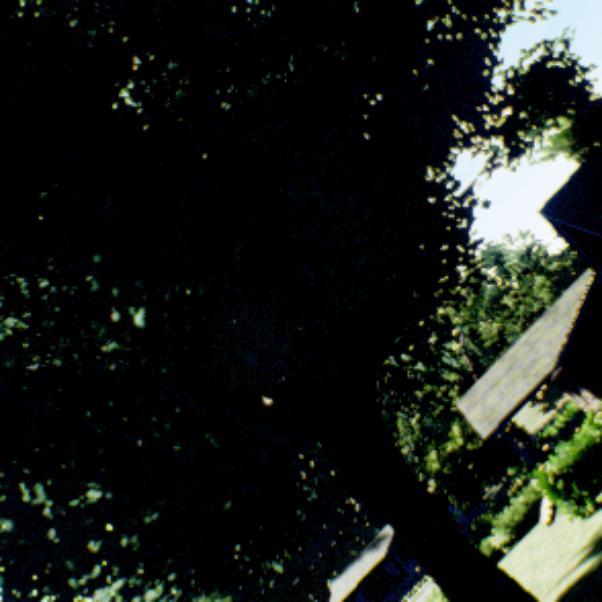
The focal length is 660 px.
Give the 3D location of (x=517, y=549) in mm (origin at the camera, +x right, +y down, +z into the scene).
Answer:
(10598, 11865, 32694)

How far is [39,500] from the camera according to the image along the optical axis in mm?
14640

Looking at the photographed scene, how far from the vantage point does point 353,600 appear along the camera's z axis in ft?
266

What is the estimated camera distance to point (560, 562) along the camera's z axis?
22.4 metres

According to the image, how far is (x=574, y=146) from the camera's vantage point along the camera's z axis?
139 ft

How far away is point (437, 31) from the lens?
2108cm

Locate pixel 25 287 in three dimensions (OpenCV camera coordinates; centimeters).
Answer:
(-630, -41, 1563)

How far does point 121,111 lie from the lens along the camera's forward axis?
43.1 ft

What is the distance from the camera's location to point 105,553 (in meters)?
10.7

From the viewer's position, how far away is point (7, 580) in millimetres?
17444

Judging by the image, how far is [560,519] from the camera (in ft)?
95.8

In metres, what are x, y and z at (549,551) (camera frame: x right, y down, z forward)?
(9.45, 9.29, 25.30)
